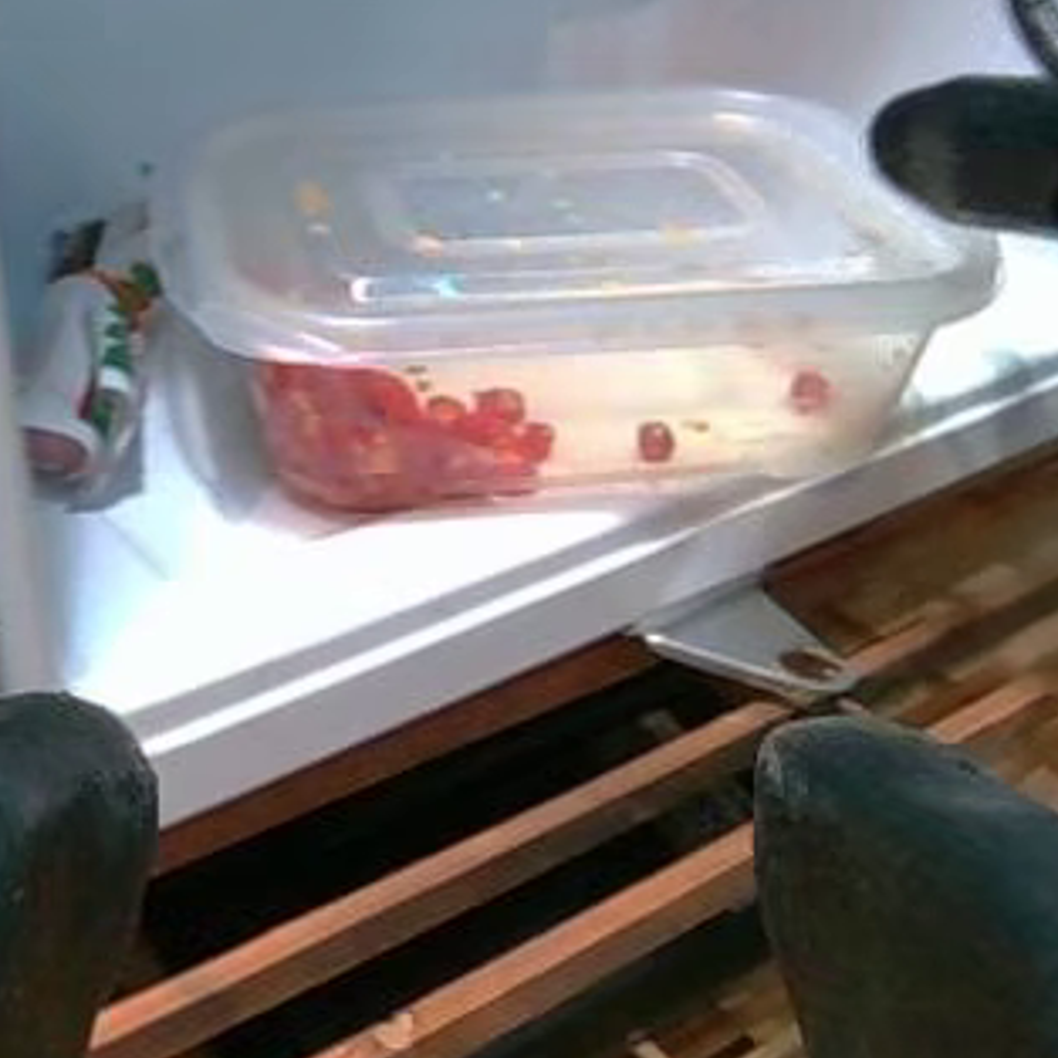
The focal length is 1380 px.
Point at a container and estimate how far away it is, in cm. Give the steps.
Pixel: (481, 299)
Endpoints: (193, 323), (995, 262)
Apparent span = sqrt((995 - 193)**2 + (323 - 262)**2) = 804 px
Physical span ~ 18.9 cm
Depth = focal length * physical span / apparent span = 1380 * 18.9 / 804 = 32.4 cm
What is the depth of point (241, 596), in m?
0.30
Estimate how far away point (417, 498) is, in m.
0.33
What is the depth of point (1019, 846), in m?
0.07
